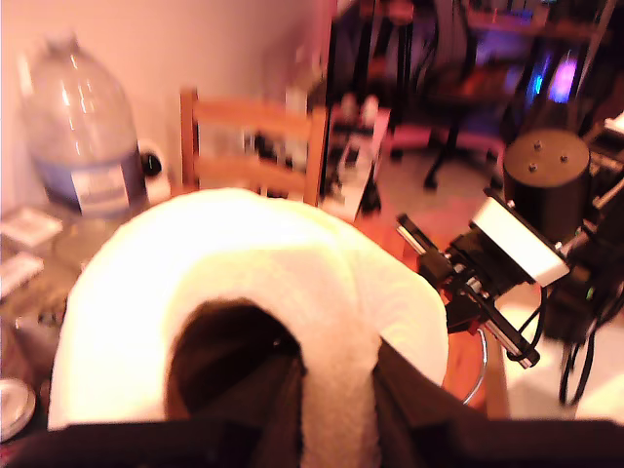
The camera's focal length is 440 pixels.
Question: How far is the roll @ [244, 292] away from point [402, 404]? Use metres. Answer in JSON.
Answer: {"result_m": 0.042}

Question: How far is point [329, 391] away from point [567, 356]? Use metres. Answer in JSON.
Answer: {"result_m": 0.640}

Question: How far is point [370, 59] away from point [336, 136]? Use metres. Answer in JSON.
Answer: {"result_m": 0.976}

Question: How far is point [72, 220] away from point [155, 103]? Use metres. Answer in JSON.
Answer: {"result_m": 0.458}

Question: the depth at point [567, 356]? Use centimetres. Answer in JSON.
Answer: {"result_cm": 62.1}

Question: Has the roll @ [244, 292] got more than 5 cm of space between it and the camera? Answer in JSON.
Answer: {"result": true}

